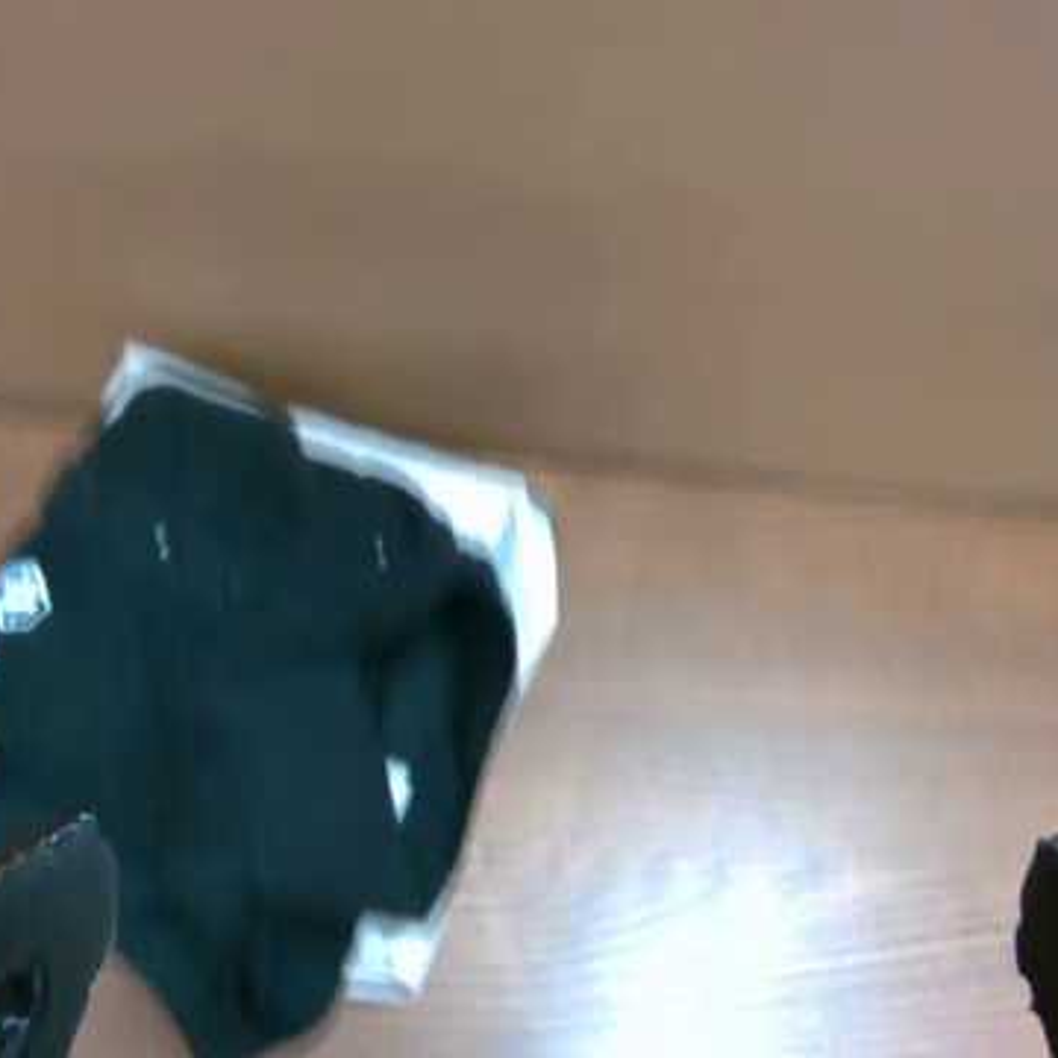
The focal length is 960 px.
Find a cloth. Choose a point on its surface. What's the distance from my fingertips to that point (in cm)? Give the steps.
Where the fingertips would meet: at (564, 870), depth ≈ 9.5 cm
Cloth: at (239, 686), depth ≈ 40.1 cm
Forward = object depth - fingertip depth = 40.1 - 9.5 = 30.6 cm
Right of the fingertips ≈ -14.0 cm
Down from the fingertips ≈ 3.1 cm
Distance = √(forward² + right² + down²) = √(30.6² + (-14.0)² + 3.1²) = 33.8 cm
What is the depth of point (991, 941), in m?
0.520
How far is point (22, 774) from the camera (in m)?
0.383
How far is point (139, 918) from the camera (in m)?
0.383
